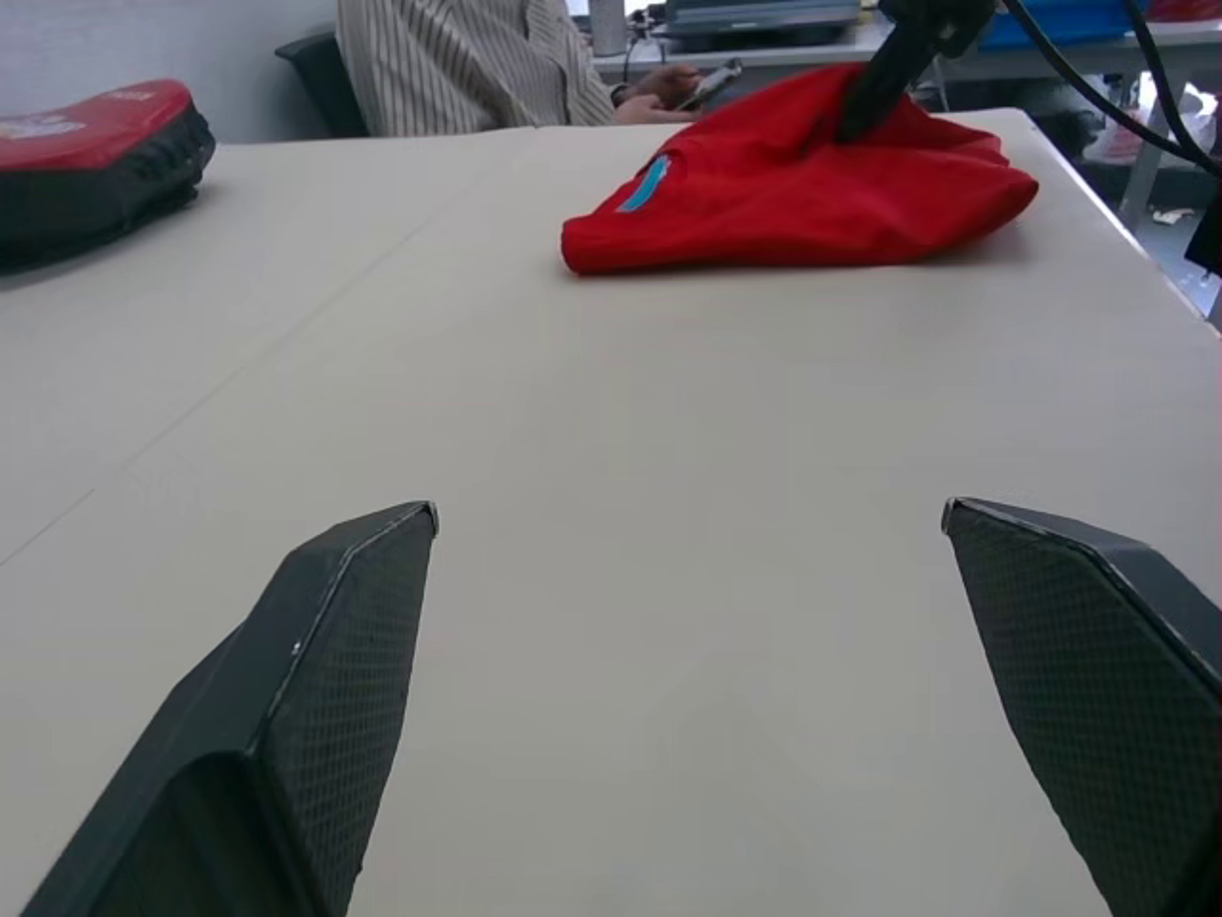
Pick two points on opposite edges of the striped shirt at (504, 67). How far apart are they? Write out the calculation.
Real span ≈ 29.2 cm
Edges: (348, 67), (592, 67)
Apparent span = 592 − 348 = 244 px
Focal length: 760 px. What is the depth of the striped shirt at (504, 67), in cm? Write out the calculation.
Depth = focal length × real span ÷ apparent span = 760 × 29.2 ÷ 244 = 91.0 cm
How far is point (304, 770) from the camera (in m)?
0.06
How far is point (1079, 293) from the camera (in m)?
0.35
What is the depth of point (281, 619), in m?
0.07
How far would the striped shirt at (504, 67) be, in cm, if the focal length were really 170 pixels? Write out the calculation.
Depth = focal length × real span ÷ apparent span = 170 × 29.2 ÷ 244 = 20.3 cm
